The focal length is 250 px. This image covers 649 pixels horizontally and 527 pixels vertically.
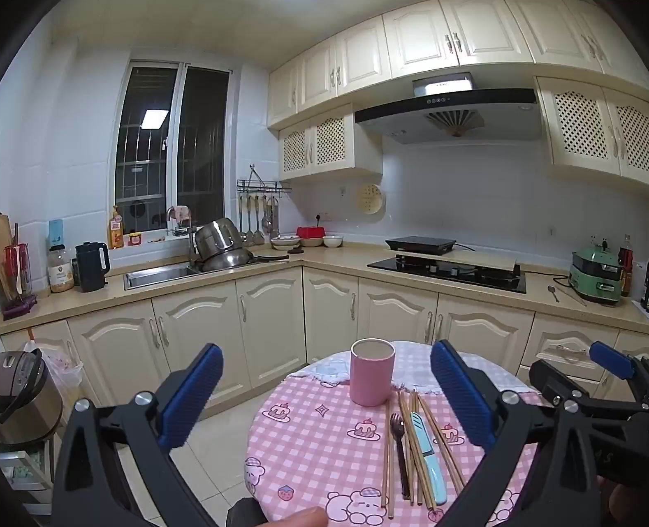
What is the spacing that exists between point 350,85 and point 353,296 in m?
1.205

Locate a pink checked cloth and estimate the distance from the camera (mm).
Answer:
(316, 446), 326 mm

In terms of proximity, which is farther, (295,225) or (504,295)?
(295,225)

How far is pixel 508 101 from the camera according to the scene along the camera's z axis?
63.1cm

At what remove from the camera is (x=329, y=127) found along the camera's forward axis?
151.8cm

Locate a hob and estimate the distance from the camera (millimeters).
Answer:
(447, 269), 1075 millimeters

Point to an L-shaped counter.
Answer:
[332,261]

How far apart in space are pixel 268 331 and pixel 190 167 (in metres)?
1.247

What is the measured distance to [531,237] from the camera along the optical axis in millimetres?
1040

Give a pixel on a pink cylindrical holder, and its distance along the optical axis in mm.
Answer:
(372, 372), 405 mm

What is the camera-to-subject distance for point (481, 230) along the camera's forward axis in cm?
125.6

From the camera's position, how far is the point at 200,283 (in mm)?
1057

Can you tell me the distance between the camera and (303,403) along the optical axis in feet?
1.427

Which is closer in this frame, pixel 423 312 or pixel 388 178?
pixel 423 312

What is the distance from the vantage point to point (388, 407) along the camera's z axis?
0.408 meters

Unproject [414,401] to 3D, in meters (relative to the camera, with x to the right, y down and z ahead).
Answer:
(0.174, 0.265, 0.413)

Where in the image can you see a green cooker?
(597, 277)

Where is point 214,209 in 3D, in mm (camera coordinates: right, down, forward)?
(-814, -407, 1719)

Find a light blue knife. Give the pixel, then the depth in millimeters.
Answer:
(427,458), 270 millimeters

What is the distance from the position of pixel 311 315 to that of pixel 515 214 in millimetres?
1341

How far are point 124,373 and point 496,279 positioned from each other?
171.5 centimetres

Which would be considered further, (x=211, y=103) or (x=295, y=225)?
(x=295, y=225)

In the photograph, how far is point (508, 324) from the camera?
28.84 inches
